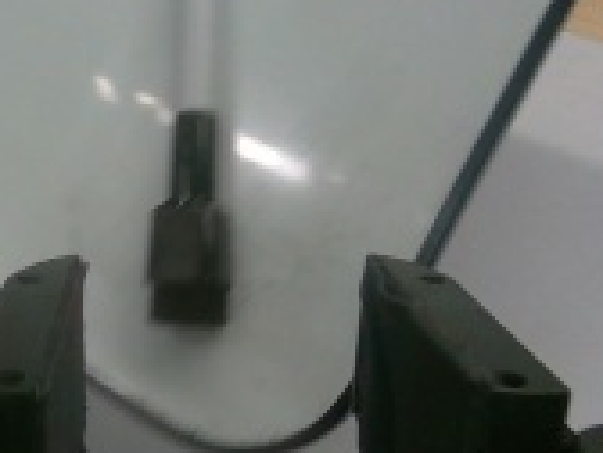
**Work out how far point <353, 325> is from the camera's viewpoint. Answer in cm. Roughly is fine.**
Its depth is about 16 cm.

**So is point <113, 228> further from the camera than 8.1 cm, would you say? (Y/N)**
Y

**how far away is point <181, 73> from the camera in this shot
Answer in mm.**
Approximately 178 mm.

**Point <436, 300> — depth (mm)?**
Maybe 95 mm.

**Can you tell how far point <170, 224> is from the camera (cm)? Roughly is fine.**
Approximately 16 cm.

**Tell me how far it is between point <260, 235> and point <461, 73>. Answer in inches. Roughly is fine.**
Estimated: 2 in.

